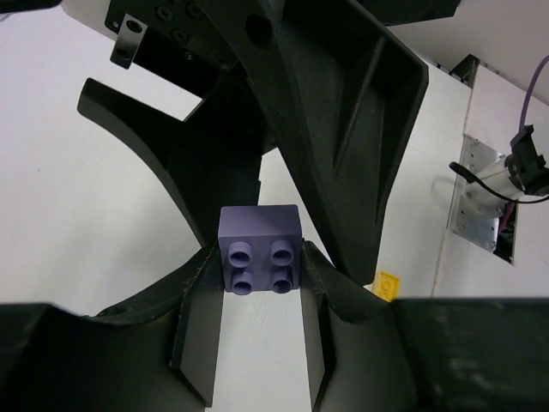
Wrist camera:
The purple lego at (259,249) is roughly 0.030 m across.
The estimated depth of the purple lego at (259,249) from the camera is 0.126 m.
